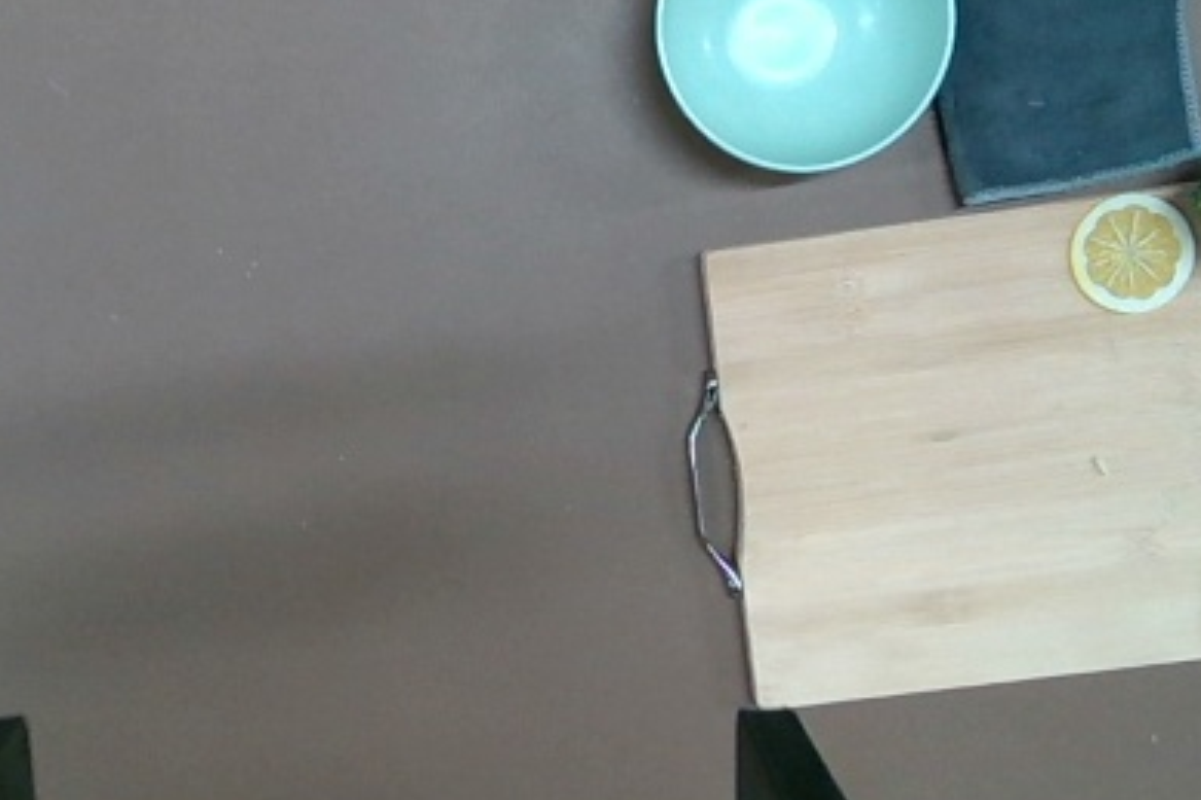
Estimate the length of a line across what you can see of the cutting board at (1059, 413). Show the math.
True span ~ 23.6 cm
Opposite edges: (1040, 206), (1084, 670)
Span in pixels = sqrt((1084 - 1040)**2 + (670 - 206)**2) = 466 px
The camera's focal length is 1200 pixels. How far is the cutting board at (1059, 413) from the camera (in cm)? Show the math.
Distance = focal length * true span / span in pixels = 1200 * 23.6 / 466 = 60.8 cm
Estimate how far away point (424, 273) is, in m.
0.60
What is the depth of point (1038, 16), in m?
0.58
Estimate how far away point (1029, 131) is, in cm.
58.3
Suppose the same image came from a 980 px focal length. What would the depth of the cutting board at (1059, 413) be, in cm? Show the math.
Distance = focal length * true span / span in pixels = 980 * 23.6 / 466 = 49.6 cm
